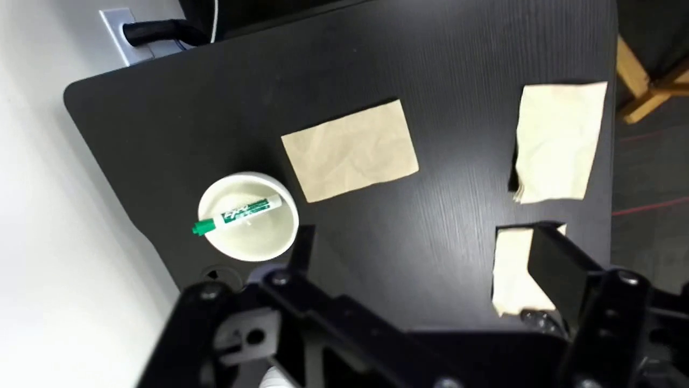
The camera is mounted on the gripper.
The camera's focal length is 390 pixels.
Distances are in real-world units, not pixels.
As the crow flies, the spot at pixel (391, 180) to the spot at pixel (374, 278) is 17 cm.
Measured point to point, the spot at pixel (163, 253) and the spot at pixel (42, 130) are 27 cm apart.
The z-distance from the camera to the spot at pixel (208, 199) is 50 cm.
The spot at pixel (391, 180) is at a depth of 56 cm.
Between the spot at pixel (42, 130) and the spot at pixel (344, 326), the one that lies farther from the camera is the spot at pixel (42, 130).
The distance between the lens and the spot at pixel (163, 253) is 61 cm.
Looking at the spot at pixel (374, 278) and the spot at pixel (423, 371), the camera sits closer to the spot at pixel (423, 371).
